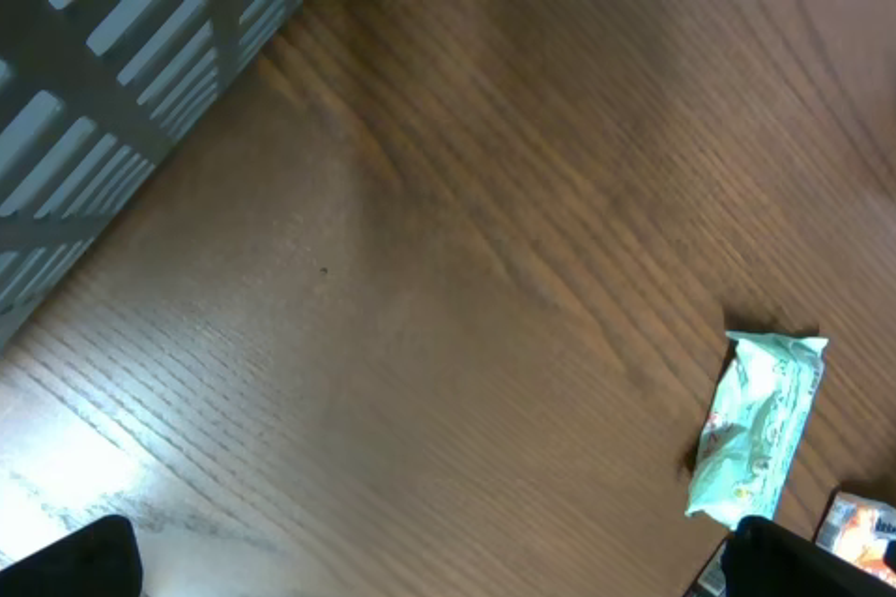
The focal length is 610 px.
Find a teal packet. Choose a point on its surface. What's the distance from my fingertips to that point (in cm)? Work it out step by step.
Where the fingertips would meet: at (421, 553), depth ≈ 9.5 cm
Teal packet: at (769, 382), depth ≈ 33.3 cm
Forward = object depth - fingertip depth = 33.3 - 9.5 = 23.8 cm
Right of the fingertips ≈ 19.0 cm
Down from the fingertips ≈ -0.9 cm
Straight-line distance = √(forward² + right² + down²) = √(23.8² + 19.0² + (-0.9)²) = 30.5 cm
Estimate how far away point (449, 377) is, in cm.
31.7
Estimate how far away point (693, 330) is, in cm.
34.8
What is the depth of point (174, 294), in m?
0.281
